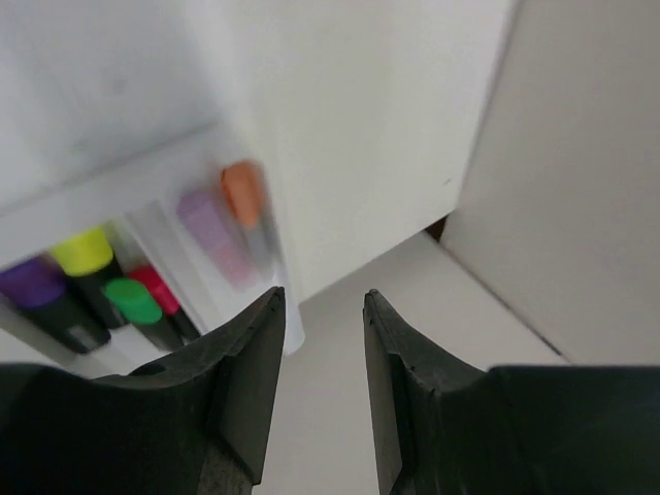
1. Tell me how far into the scene pixel (x=230, y=119) sits, measured from the camera.
1: 64.2cm
2: 14.7cm
3: 39.3cm
4: 24.0cm
4
2. how far between pixel (x=192, y=295) and pixel (x=230, y=119)
1: 23.9cm
2: 13.6cm
2
3. Given pixel (x=198, y=398) and pixel (x=165, y=254), return the one farther from the camera.
1: pixel (x=198, y=398)
2: pixel (x=165, y=254)
2
4. Say which is nearer to the lens: pixel (x=192, y=295) or pixel (x=408, y=476).
1: pixel (x=408, y=476)
2: pixel (x=192, y=295)
1
5. From this vantage point, how far off is pixel (x=618, y=113)?
1: 28.7cm
2: 54.2cm
3: 102.1cm
1
